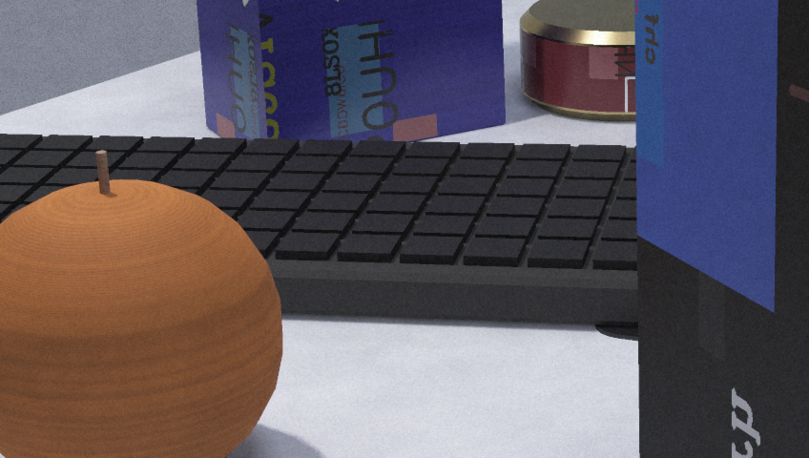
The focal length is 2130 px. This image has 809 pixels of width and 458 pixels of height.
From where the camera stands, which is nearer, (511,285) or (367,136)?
(511,285)

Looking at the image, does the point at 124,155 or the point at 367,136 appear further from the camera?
the point at 367,136

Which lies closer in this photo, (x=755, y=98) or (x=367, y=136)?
(x=755, y=98)

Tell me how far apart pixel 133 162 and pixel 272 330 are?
0.23 meters

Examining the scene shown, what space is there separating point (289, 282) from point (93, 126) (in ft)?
0.76

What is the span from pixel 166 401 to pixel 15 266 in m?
0.05

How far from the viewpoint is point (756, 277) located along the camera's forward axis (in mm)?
392

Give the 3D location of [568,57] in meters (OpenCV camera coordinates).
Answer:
(0.062, -0.064, 0.801)

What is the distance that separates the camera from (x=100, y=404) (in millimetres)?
486

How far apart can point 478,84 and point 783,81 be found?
42.9 cm

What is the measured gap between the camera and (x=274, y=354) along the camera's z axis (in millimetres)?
514

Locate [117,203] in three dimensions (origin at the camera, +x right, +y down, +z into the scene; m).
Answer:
(-0.068, -0.006, 0.504)

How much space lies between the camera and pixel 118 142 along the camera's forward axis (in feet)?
2.45

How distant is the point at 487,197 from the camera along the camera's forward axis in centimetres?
67.4

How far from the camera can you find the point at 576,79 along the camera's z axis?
2.632 ft

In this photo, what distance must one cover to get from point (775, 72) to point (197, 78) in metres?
0.54

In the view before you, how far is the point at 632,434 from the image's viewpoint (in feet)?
1.78

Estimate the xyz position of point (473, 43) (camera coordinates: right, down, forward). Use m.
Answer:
(0.026, -0.069, 0.792)

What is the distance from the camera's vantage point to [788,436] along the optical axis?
0.39 m

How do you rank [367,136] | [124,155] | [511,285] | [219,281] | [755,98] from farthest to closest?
[367,136], [124,155], [511,285], [219,281], [755,98]

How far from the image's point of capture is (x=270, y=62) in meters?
0.76

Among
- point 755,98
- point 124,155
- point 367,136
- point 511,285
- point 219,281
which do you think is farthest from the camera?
point 367,136

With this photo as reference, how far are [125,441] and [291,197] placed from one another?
200mm
